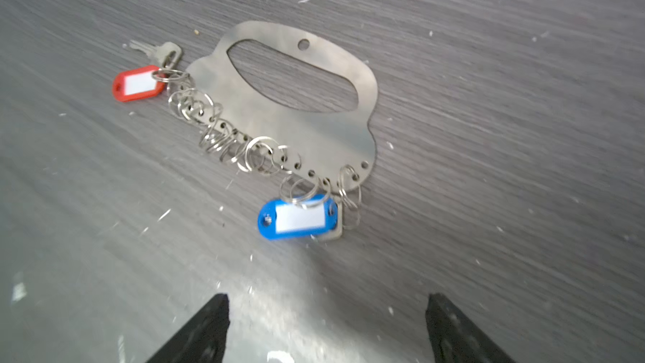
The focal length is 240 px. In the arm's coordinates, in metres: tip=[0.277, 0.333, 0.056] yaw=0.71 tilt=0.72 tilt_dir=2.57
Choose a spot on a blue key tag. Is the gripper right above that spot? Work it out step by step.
Blue key tag: pixel (286, 221)
Where the gripper would land: (345, 280)
Offset right in the image ≈ -0.033 m
Offset up in the image ≈ 0.030 m
Image right, in the arm's axes = (cos(yaw), sin(yaw)) = (cos(0.71), sin(0.71)) = (0.758, 0.652)
Image up, in the arm's axes = (-sin(yaw), cos(yaw)) = (-0.652, 0.758)
Move = offset right × image right + offset up × image up = -0.033 × (0.758, 0.652) + 0.030 × (-0.652, 0.758) = (-0.045, 0.001) m
Goal = tip + move = (0.277, 0.333) + (-0.045, 0.001) = (0.232, 0.334) m
Distance to move = √((-0.045)² + 0.001²) = 0.045 m
Lined up (within 0.02 m)? 0.045 ≥ 0.02, so no
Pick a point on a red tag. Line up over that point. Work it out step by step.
Red tag: pixel (135, 86)
Where the gripper would land: (345, 280)
Offset right in the image ≈ -0.156 m
Offset up in the image ≈ 0.125 m
Image right, in the arm's axes = (cos(yaw), sin(yaw)) = (cos(0.71), sin(0.71)) = (0.758, 0.652)
Image up, in the arm's axes = (-sin(yaw), cos(yaw)) = (-0.652, 0.758)
Move = offset right × image right + offset up × image up = -0.156 × (0.758, 0.652) + 0.125 × (-0.652, 0.758) = (-0.200, -0.007) m
Goal = tip + move = (0.277, 0.333) + (-0.200, -0.007) = (0.077, 0.326) m
Distance to move = √((-0.200)² + (-0.007)²) = 0.200 m
Lined up before the move (within 0.02 m)? 0.200 ≥ 0.02, so no
